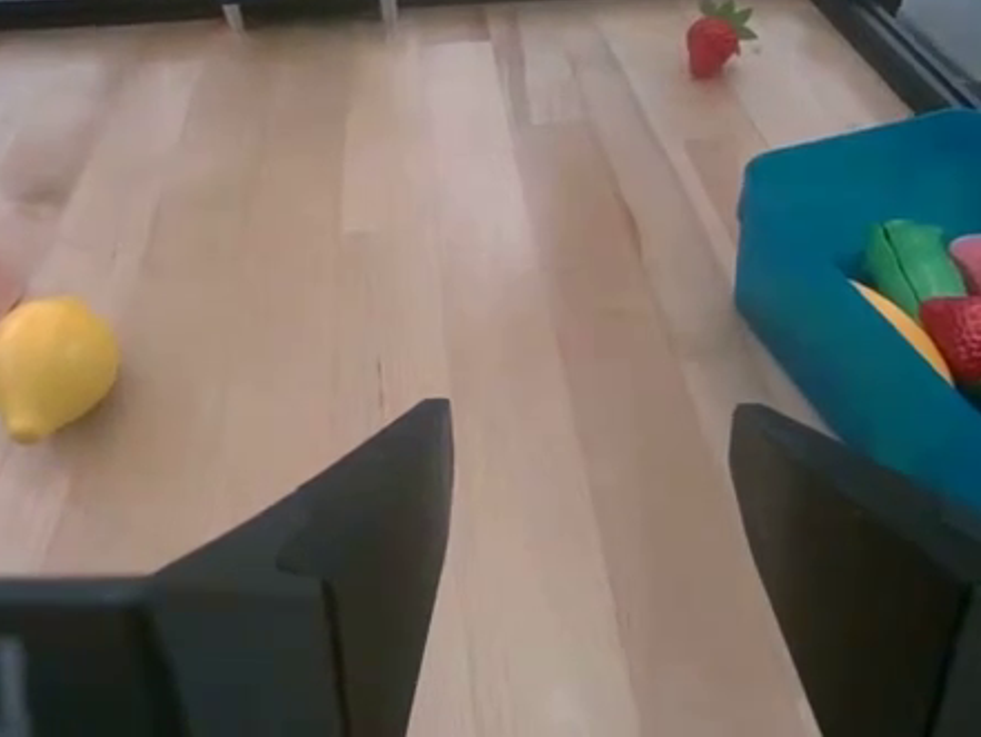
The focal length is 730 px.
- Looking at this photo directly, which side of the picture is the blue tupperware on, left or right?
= right
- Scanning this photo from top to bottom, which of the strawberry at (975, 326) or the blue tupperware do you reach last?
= the strawberry
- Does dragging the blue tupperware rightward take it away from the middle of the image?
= yes
